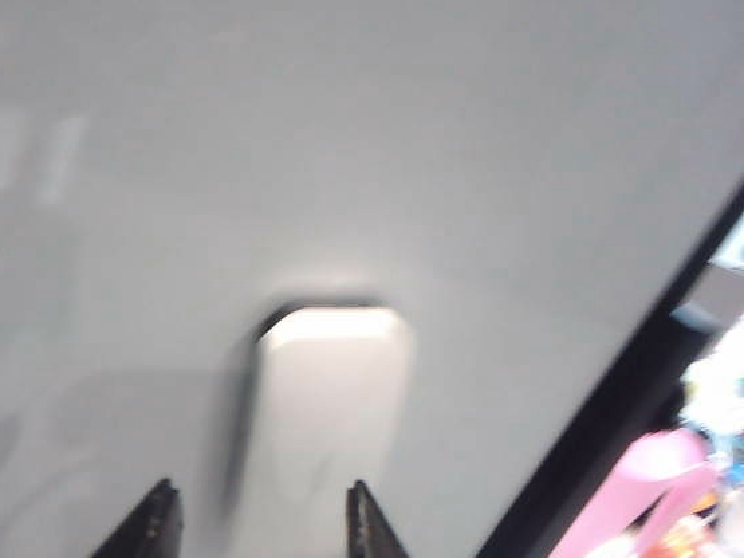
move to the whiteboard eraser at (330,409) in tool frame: Right 0.4in, then down 4.4in, then forward 5.3in.
